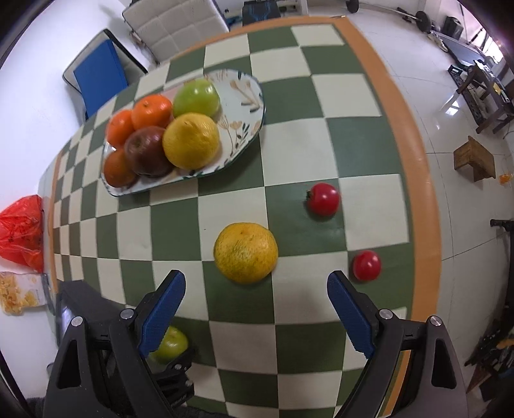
Question: What would you say the width of the small red fruit at (323, 198) is?
Answer: 3.3 centimeters

Question: Tell me the distance between the camera and the green apple at (197, 96).
Answer: 18.5 centimeters

Question: Between the green apple at (197, 96) and the small red fruit at (323, 198), how far is it?
Answer: 17.5 centimeters

Question: The patterned plate and the small red fruit at (323, 198): which is further from the camera?
Answer: the patterned plate

